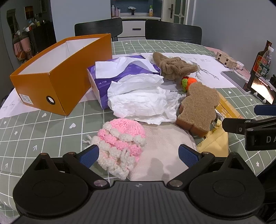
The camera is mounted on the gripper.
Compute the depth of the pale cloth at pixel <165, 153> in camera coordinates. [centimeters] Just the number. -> 20.8
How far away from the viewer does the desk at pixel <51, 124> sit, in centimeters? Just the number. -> 24.7
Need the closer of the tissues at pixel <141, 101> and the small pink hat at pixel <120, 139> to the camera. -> small pink hat
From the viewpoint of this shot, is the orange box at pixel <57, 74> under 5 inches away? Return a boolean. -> False
